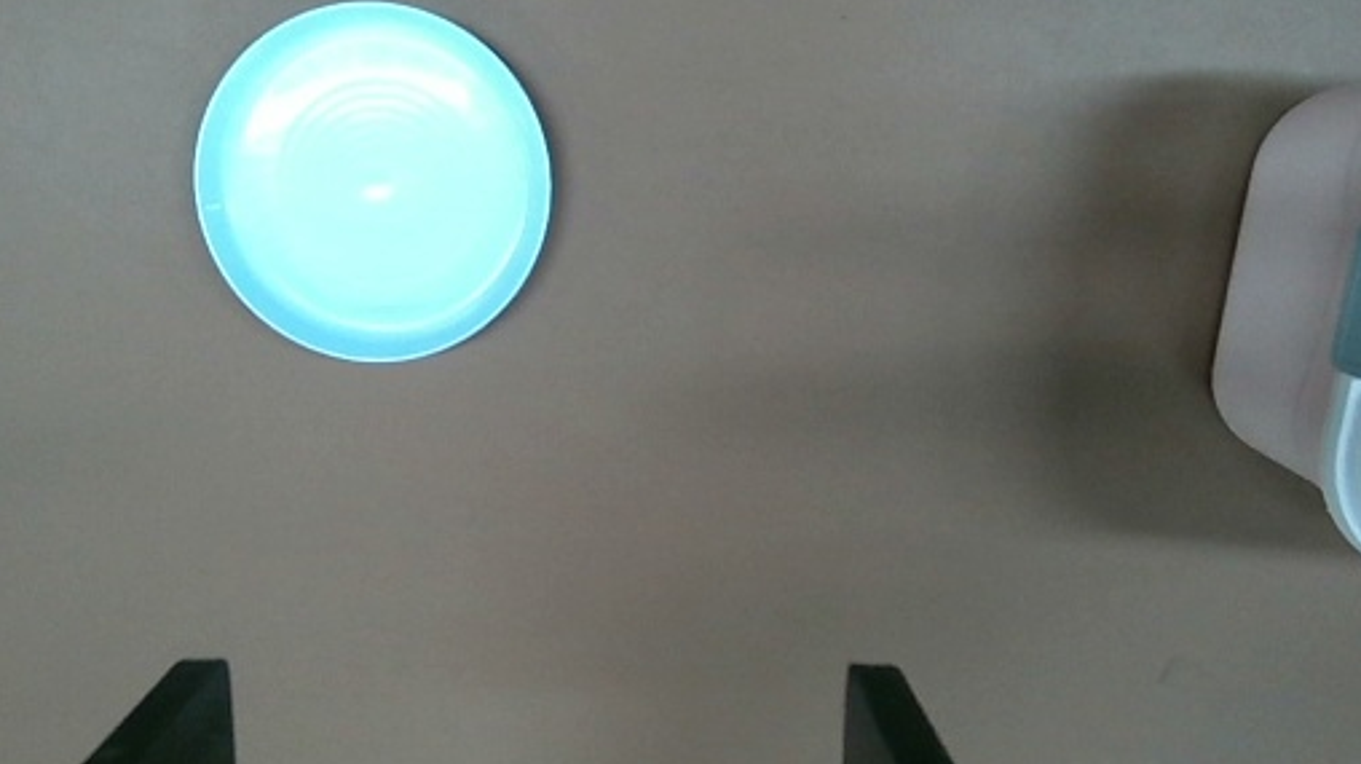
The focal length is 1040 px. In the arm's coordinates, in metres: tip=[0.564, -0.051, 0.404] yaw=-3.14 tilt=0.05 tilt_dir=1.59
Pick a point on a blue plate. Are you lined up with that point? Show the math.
Blue plate: at (371, 146)
Where the gripper would land: (584, 339)
Error right in the picture ~ -0.110 m
Error up in the picture ~ 0.105 m
Picture right, in the arm's axes = (cos(yaw), sin(yaw)) = (cos(-3.14), sin(-3.14)) = (-1.000, -0.002)
Picture up, in the arm's axes = (-sin(yaw), cos(yaw)) = (0.002, -1.000)
Move = error right * picture right + error up * picture up = -0.110 * (-1.000, -0.002) + 0.105 * (0.002, -1.000) = (0.110, -0.105) m
Goal = tip + move = (0.564, -0.051) + (0.110, -0.105) = (0.674, -0.156) m
Distance to move = sqrt(0.110**2 + (-0.105)**2) = 0.152 m
Lined up (within 0.02 m)? 0.152 >= 0.02, so no
